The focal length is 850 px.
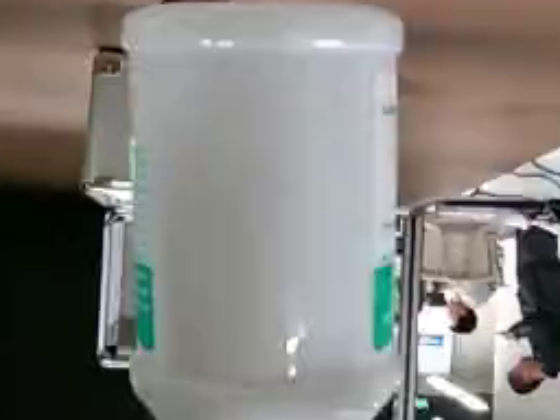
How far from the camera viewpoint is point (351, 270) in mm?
128

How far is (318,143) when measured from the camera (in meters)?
0.123

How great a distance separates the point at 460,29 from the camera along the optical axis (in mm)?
603

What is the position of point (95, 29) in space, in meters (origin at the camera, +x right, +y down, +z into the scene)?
(-0.141, -0.139, 0.655)

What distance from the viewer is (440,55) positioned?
67.0cm

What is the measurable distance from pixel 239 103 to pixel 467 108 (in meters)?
0.764

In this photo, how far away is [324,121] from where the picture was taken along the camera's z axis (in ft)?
0.404

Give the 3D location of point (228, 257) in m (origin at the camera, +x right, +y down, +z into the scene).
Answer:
(-0.007, 0.007, 0.125)

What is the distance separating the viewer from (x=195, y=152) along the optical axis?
125 mm

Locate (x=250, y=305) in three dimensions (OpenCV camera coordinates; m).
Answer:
(-0.004, 0.014, 0.125)

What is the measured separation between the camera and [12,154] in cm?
138.4

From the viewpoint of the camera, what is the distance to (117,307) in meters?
0.884

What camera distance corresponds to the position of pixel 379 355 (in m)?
0.132
